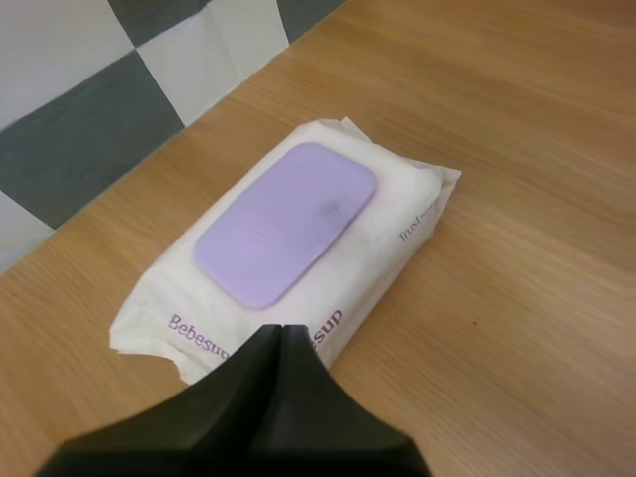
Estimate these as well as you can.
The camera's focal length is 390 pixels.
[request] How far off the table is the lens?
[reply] Around 0.260 m
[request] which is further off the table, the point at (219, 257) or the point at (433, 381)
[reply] The point at (219, 257)
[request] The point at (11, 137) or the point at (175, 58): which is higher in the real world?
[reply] The point at (11, 137)
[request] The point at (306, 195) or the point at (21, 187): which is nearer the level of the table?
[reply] The point at (21, 187)
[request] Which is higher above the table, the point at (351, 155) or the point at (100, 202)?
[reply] The point at (351, 155)
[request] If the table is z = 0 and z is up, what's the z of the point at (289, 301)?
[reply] Around 0.071 m
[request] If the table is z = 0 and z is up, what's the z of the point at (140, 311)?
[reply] Around 0.051 m
